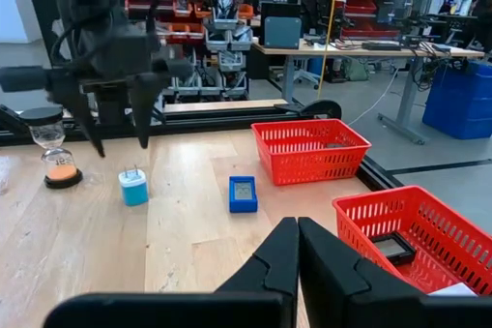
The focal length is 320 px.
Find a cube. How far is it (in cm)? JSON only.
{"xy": [133, 186], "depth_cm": 38.3}
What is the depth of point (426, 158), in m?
2.355
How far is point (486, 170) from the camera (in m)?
2.215
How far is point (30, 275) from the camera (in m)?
0.291
